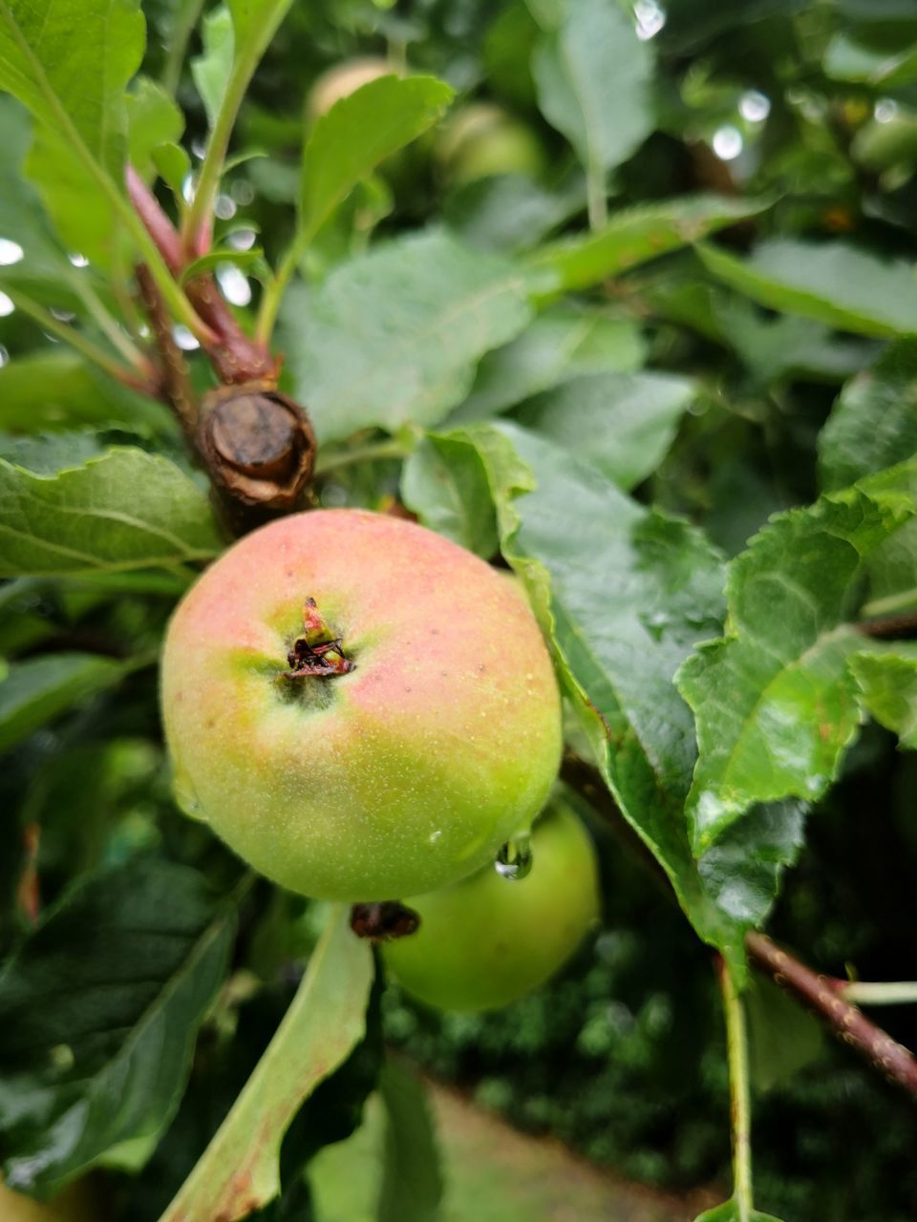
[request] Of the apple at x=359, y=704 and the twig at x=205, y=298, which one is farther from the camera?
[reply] The twig.
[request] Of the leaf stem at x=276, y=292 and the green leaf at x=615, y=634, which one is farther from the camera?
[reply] The leaf stem.
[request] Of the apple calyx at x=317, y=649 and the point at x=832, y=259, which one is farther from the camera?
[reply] The point at x=832, y=259.
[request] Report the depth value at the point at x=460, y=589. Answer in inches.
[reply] 8.8 in.
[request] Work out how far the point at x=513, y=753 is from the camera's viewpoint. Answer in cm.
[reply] 21.8 cm.
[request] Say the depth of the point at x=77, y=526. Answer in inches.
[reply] 9.6 in.
